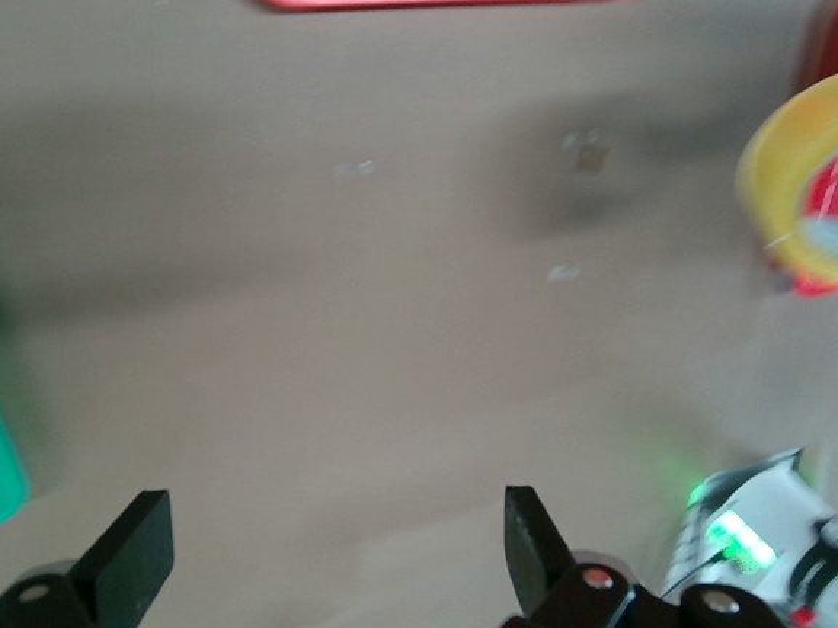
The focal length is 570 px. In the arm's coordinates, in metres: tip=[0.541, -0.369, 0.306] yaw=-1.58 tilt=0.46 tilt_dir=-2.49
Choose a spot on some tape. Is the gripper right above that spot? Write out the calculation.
Tape: pixel (783, 170)
Where the gripper would land: (241, 199)
Offset right in the image ≈ 0.323 m
Offset up in the image ≈ 0.035 m
Image right, in the arm's axes = (cos(yaw), sin(yaw)) = (cos(-1.58), sin(-1.58)) = (-0.009, -1.000)
Image up, in the arm's axes = (-sin(yaw), cos(yaw)) = (1.000, -0.009)
Move = offset right * image right + offset up * image up = 0.323 * (-0.009, -1.000) + 0.035 * (1.000, -0.009) = (0.032, -0.323) m
New position = tip + move = (0.541, -0.369) + (0.032, -0.323) = (0.573, -0.692) m
Distance to move = sqrt(0.032^2 + (-0.323)^2) = 0.325 m
Lined up (within 0.02 m)? 0.325 >= 0.02, so no
